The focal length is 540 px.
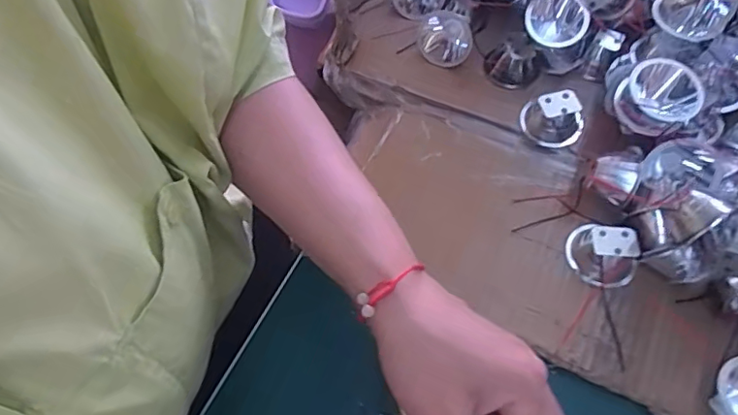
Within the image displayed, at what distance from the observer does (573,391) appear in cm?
32.6

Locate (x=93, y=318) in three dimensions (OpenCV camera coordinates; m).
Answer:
(-0.110, 0.044, 0.218)

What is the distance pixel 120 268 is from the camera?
8.84 inches

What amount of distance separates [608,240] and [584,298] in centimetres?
3.9

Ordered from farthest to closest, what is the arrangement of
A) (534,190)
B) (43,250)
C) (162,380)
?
(534,190)
(162,380)
(43,250)

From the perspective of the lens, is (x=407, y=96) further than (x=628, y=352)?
Yes

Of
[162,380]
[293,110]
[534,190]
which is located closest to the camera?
[162,380]

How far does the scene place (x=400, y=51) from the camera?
0.45 m

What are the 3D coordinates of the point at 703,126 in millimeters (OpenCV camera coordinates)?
(221, -54, 361)

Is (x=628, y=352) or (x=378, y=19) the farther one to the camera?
(x=378, y=19)

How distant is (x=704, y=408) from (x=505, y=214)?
0.16 m

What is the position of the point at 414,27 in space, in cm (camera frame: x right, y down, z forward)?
(3.8, -15.2, 45.2)

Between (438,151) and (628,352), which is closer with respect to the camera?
(628,352)

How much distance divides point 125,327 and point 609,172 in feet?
0.98

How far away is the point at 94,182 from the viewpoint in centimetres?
22.1

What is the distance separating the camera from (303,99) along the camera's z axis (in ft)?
1.07

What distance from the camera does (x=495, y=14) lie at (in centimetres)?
44.2

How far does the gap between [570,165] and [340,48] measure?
0.658 feet

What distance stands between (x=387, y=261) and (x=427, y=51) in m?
0.22

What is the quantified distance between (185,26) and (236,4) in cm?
4.3

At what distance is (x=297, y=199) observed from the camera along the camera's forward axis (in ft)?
0.98

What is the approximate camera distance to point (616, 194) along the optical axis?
1.182 ft

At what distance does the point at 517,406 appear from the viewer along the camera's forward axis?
260 millimetres
